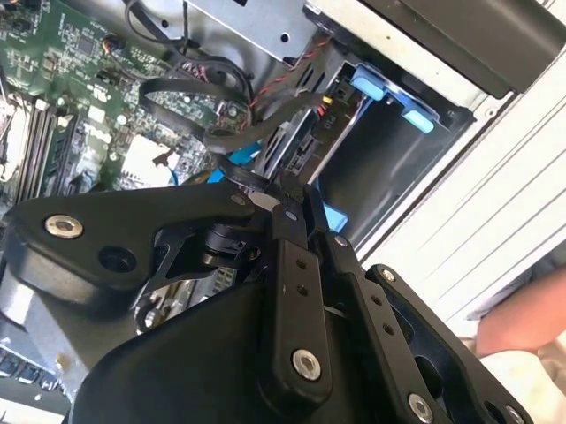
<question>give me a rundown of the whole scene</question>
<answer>A black gripper with metal fasteners fills the lower part of the view, over an opened computer case. Inside the case are a green circuit board, dark and red cables, and a black bay with bright blue plastic parts. On the right there's a white ridged surface and part of a person's bare skin at the edge.</answer>
<question>Now find how far the spot at (434, 31) is from the point at (302, 144). Roughly is fine.</question>
<answer>About 0.08 m</answer>
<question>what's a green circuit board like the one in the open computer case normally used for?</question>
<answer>It holds electronic components and connects them electrically so the machine can run.</answer>
<question>Depth comparison between the point at (302, 144) and the spot at (155, 319): which is farther?</question>
<answer>The spot at (155, 319)</answer>
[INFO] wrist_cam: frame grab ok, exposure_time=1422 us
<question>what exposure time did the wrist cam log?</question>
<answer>The logged exposure time was 1422 us.</answer>
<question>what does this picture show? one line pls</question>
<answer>A black robotic gripper reaching over the inside of an opened computer with a green circuit board, cables and blue plastic parts.</answer>
